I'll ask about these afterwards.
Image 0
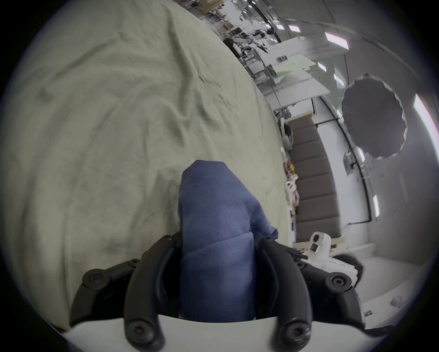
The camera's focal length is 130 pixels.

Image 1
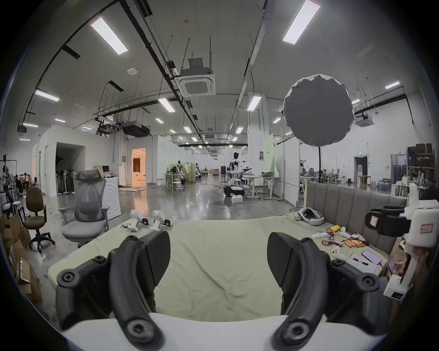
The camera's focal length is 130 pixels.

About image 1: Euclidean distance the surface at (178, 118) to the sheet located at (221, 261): 837.0 centimetres.
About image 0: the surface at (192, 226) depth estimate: 8.7 centimetres.
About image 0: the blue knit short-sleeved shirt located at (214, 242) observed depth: 7.8 centimetres.
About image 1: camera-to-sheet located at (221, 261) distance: 61.6 centimetres.
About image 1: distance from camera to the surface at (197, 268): 54.1 centimetres.
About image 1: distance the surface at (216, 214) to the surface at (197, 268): 231.2 centimetres.
